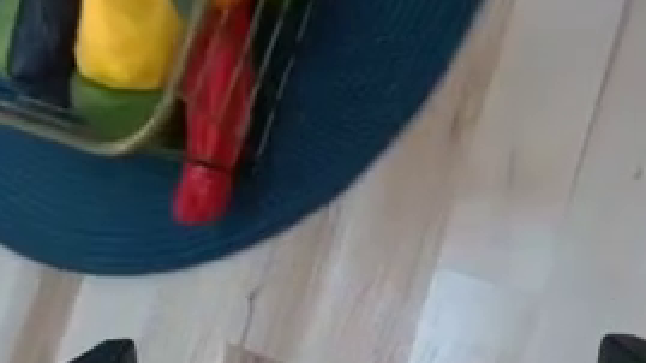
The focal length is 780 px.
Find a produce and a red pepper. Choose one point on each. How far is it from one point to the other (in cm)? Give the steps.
Produce: at (130, 22), depth ~ 32.4 cm
Red pepper: at (222, 78), depth ~ 34.5 cm
Gap in the image plane ~ 4.1 cm
Depth gap = 34.5 - 32.4 = 2.1 cm
Distance = sqrt(gap in the image plane**2 + depth gap**2) = sqrt(4.1**2 + 2.1**2) = 4.6 cm
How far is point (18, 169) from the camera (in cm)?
43.2
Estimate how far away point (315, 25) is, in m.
0.37
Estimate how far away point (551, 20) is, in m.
0.33
